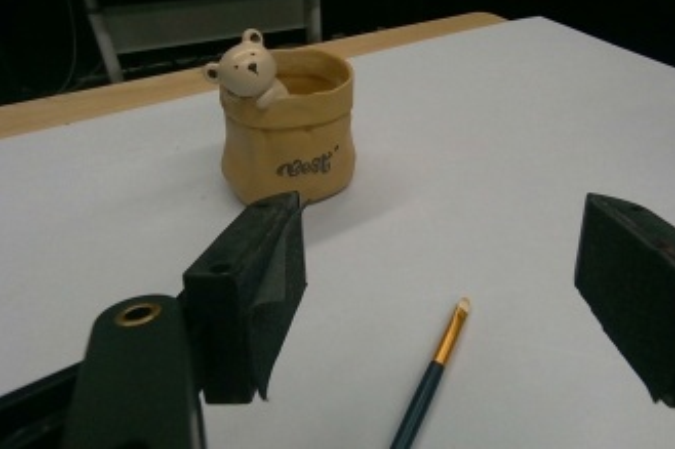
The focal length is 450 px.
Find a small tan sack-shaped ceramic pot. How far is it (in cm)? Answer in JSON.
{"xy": [288, 150], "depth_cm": 25.4}
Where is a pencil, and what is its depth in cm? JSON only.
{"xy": [423, 394], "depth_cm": 19.2}
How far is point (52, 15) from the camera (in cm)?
132.1
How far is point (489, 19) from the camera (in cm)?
68.3
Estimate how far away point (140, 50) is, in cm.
153.0
